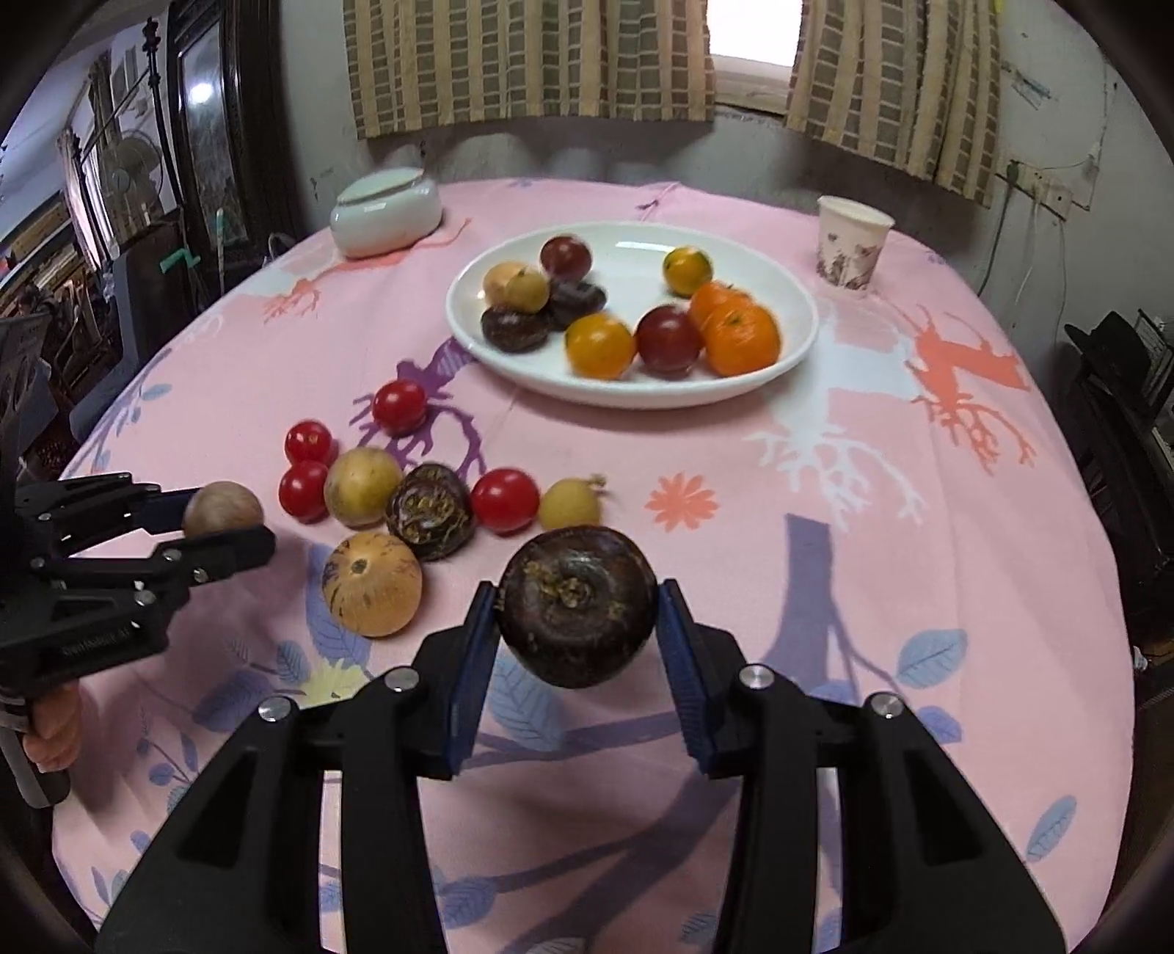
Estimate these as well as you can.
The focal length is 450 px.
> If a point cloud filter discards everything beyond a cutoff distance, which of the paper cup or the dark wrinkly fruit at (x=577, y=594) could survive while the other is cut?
the dark wrinkly fruit
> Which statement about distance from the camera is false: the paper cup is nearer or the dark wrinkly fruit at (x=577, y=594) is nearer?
the paper cup is nearer
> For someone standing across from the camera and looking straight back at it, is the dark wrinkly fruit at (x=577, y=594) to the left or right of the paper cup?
right
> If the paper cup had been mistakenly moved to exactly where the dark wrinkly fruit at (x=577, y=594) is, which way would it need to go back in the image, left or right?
right
